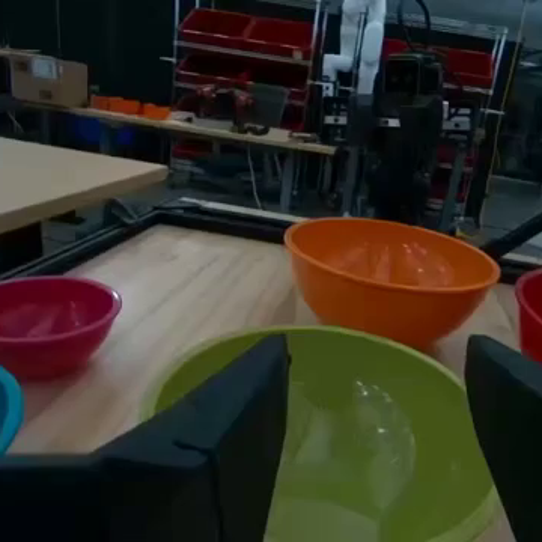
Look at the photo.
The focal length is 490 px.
In the tool frame, the green bowl @ x=341, y=437 is offset from the fingertips by 1.3 cm to the left, 16.7 cm down and 18.5 cm forward.
